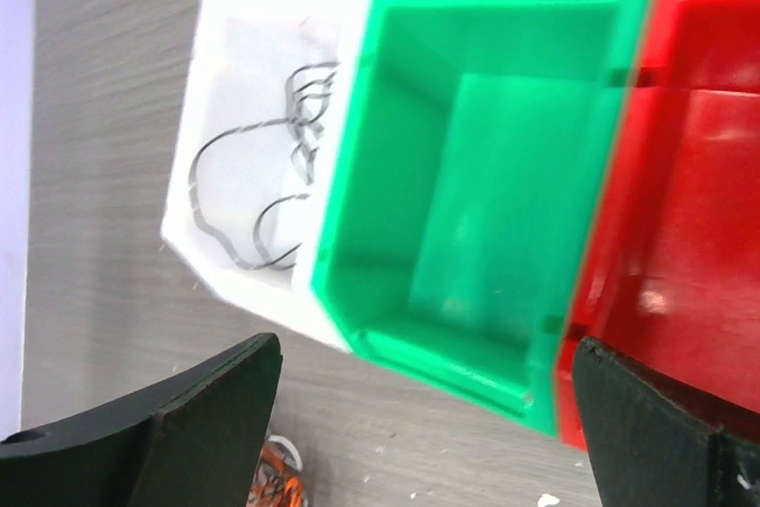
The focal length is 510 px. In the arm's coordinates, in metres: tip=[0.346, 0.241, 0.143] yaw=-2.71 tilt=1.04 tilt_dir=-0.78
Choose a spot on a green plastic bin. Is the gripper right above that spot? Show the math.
Green plastic bin: at (491, 84)
Where the gripper would land: (551, 335)
Gap right in the picture ≈ -0.029 m
Gap up in the picture ≈ 0.136 m
Picture right, in the arm's axes = (cos(yaw), sin(yaw)) = (cos(-2.71), sin(-2.71)) = (-0.908, -0.418)
Picture up, in the arm's axes = (-sin(yaw), cos(yaw)) = (0.418, -0.908)
Move = gap right × picture right + gap up × picture up = -0.029 × (-0.908, -0.418) + 0.136 × (0.418, -0.908) = (0.083, -0.111) m
Goal = tip + move = (0.346, 0.241) + (0.083, -0.111) = (0.429, 0.130) m
Distance to move = √(0.083² + (-0.111)²) = 0.139 m
Lined up (within 0.02 m)? 0.139 ≥ 0.02, so no
